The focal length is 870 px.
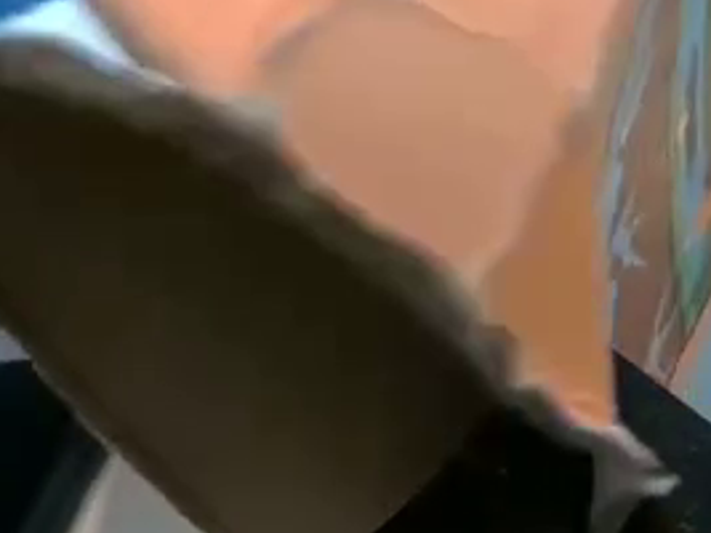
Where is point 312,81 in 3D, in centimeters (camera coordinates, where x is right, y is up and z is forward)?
(-0.3, 1.5, 7.2)

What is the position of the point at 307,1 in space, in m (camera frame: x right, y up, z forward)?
(-0.004, 0.023, 0.075)

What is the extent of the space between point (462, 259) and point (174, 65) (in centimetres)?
2.7

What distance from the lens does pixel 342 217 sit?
71 mm

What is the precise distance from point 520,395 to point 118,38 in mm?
45

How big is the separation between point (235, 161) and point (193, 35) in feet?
0.04

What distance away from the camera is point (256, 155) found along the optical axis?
0.07m

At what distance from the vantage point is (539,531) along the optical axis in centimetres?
6.2

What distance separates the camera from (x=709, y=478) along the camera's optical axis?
6.7cm

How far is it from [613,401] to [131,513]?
303 millimetres

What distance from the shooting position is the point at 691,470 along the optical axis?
69mm

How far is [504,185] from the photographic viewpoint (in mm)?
76

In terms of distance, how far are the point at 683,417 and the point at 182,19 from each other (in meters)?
0.06

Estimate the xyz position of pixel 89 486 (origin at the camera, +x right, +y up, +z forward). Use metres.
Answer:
(-0.103, -0.087, 0.368)

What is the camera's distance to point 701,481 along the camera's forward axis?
6.7 centimetres

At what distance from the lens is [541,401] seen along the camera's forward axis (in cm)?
7.8

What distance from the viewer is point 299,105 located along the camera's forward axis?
71 mm
